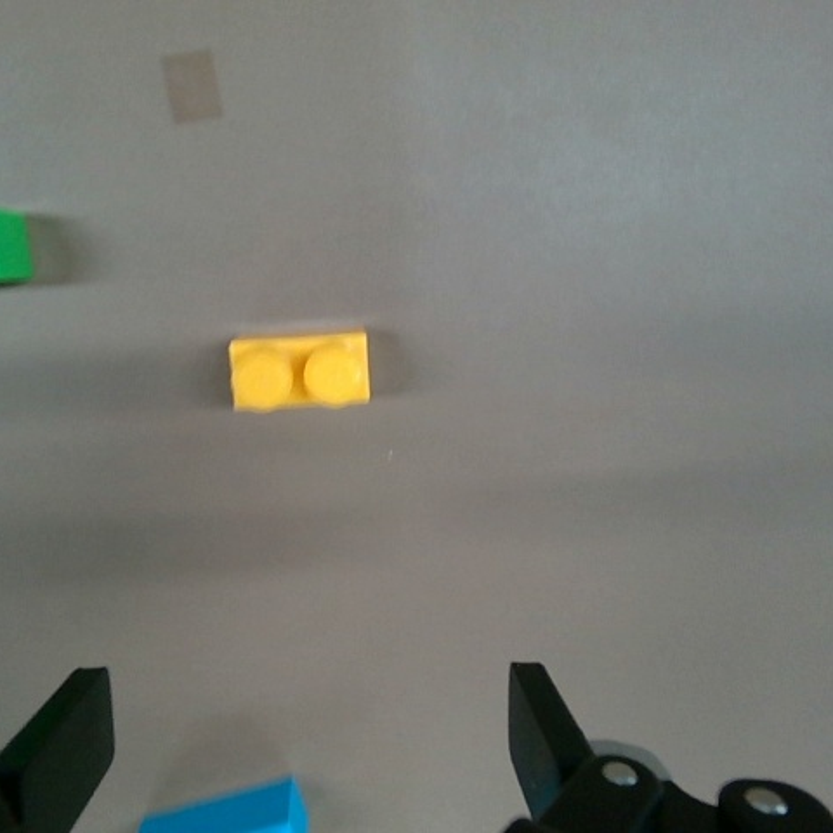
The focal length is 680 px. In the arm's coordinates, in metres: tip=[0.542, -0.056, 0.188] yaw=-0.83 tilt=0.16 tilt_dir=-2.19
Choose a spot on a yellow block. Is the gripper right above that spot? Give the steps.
Yellow block: pixel (294, 372)
Spot straight below the gripper: (323, 451)
Gap right in the image ≈ -0.011 m
Gap up in the image ≈ 0.048 m
Image right, in the arm's axes = (cos(yaw), sin(yaw)) = (cos(-0.83), sin(-0.83)) = (0.675, -0.738)
Image up, in the arm's axes = (-sin(yaw), cos(yaw)) = (0.738, 0.675)
Move = gap right × image right + gap up × image up = -0.011 × (0.675, -0.738) + 0.048 × (0.738, 0.675) = (0.028, 0.041) m
Target = tip + move = (0.542, -0.056) + (0.028, 0.041) = (0.570, -0.015) m
Distance to move = √(0.028² + 0.041²) = 0.050 m
Lined up (within 0.02 m)? 0.050 ≥ 0.02, so no
